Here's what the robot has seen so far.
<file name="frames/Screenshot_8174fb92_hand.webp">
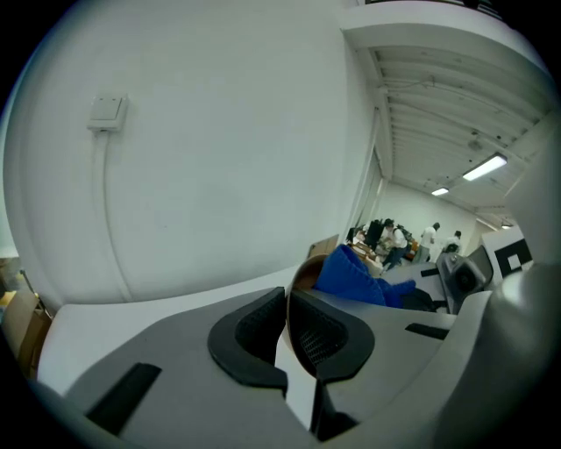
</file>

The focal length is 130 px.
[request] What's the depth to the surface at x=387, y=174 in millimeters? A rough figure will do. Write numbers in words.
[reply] three thousand five hundred thirty-two millimetres
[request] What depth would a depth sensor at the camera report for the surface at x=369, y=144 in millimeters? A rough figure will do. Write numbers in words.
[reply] one thousand three hundred thirty-six millimetres
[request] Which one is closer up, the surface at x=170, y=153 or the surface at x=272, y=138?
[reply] the surface at x=170, y=153
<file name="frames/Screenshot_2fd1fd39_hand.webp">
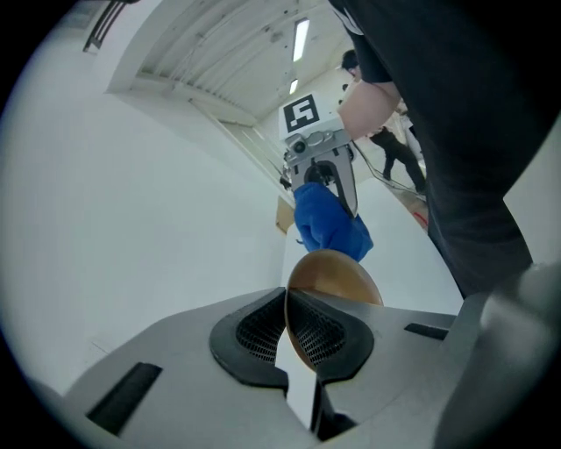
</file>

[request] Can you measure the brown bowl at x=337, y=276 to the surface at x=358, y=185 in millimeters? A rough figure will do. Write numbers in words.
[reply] six hundred seventy-one millimetres
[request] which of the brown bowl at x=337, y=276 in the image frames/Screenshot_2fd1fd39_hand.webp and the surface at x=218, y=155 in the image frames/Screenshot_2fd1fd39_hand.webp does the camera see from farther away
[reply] the surface at x=218, y=155 in the image frames/Screenshot_2fd1fd39_hand.webp
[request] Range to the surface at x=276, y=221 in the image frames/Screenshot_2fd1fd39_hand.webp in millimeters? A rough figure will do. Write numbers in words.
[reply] one thousand one hundred eighty-six millimetres
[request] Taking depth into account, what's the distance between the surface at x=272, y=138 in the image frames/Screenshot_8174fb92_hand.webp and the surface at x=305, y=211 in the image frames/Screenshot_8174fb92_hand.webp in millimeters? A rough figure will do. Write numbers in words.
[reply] four hundred sixty-eight millimetres
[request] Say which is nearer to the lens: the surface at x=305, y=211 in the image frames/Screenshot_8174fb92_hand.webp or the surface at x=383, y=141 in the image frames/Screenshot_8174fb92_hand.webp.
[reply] the surface at x=305, y=211 in the image frames/Screenshot_8174fb92_hand.webp
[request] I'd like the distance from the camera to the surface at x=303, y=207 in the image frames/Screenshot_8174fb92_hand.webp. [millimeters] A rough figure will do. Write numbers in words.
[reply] seven hundred seventy-one millimetres
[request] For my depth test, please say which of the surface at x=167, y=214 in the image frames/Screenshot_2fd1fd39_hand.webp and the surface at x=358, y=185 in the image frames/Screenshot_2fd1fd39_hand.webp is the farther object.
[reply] the surface at x=358, y=185 in the image frames/Screenshot_2fd1fd39_hand.webp
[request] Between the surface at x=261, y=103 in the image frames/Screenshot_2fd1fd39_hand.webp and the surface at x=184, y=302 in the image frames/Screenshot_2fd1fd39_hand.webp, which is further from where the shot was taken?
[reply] the surface at x=261, y=103 in the image frames/Screenshot_2fd1fd39_hand.webp
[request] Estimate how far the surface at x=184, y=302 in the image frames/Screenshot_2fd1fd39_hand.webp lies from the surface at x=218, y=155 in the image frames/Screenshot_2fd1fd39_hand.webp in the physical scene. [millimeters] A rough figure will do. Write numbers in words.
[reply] one thousand one hundred fifteen millimetres
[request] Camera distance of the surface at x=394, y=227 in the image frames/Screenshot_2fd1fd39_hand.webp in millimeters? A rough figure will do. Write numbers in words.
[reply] three hundred seventy-eight millimetres
